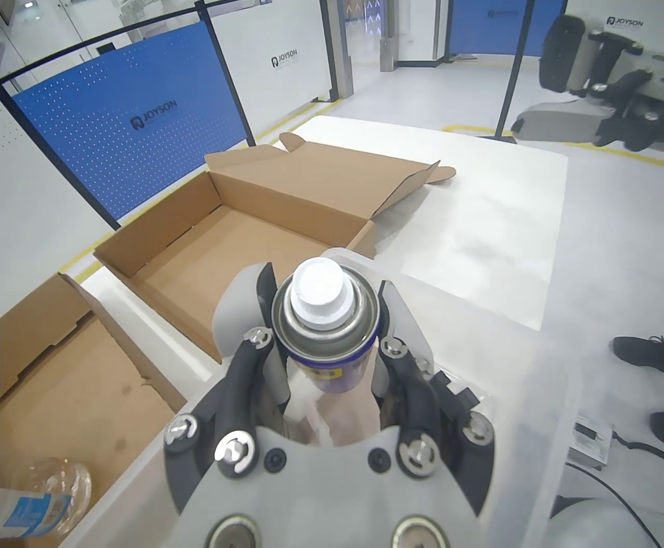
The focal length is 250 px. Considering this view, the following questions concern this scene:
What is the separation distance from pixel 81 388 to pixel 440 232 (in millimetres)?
500

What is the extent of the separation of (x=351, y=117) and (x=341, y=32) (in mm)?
966

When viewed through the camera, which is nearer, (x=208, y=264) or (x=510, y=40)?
(x=208, y=264)

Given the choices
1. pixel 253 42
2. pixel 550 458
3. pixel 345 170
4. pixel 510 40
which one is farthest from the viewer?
pixel 510 40

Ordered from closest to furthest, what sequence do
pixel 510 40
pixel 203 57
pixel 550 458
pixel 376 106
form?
pixel 550 458, pixel 203 57, pixel 376 106, pixel 510 40

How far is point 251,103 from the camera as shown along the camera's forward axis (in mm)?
2357

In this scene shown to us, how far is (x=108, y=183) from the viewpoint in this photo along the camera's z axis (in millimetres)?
1757

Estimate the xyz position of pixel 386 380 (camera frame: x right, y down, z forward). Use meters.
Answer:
(0.023, 0.035, 0.092)

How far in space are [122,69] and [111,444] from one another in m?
2.360

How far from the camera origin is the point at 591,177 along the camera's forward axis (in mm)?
1532

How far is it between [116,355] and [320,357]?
0.329 metres

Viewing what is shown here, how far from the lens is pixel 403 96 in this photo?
2802 mm

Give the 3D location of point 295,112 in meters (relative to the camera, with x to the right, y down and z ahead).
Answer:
(-0.366, -2.077, 2.945)

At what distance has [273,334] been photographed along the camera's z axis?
102 mm

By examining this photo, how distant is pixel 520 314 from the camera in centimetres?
26.6

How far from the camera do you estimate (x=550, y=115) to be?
0.455 ft

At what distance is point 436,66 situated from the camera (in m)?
3.399

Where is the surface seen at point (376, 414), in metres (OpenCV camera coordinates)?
(0.046, 0.118, 0.224)

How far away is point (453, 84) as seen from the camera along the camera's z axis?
9.427 feet

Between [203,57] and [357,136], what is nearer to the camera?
[357,136]

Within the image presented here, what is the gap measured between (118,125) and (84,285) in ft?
6.576

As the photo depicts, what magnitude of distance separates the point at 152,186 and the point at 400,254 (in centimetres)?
242.7

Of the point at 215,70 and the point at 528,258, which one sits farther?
the point at 215,70
